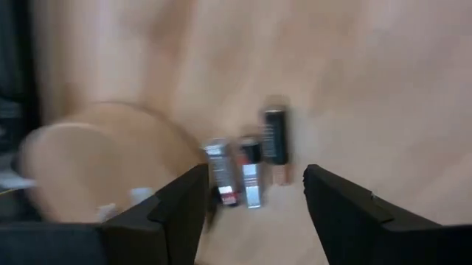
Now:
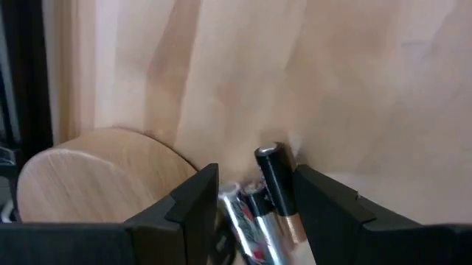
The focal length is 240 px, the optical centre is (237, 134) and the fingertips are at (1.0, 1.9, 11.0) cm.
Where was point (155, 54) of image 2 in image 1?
[157, 16]
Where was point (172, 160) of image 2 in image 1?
[169, 130]
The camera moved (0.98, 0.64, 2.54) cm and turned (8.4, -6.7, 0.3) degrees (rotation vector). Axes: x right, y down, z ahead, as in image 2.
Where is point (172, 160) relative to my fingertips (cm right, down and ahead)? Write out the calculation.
Match in image 1: (169, 130)
Lens distortion: small
Corrected for the turn = (169, 130) rotated by (-8.4, 6.7, -0.3) degrees = (198, 165)
Shift in x = 198 - 172 = 26 px
Pixels from centre = 198 - 237 = -39 px
Depth = (focal length · move right - pixels from centre · move ahead) / shift = (240 · 0.98 - (-39) · 2.54) / 26 = (235.2 - (-99.06)) / 26 = 334.26 / 26 = 12.9 cm
Right of the camera = (x - centre x) · depth / focal length = (172 - 237) · 12.9 / 240 = -3.5 cm
Down from the camera = (y - centre y) · depth / focal length = (160 - 134) · 12.9 / 240 = 1.4 cm
Offset = (right, down, depth) - fingertips = (-3.5, 1.4, 12.9) - (1.0, 1.9, 11.0) = (-4.5, -0.5, 1.9) cm
Between the fingers? no
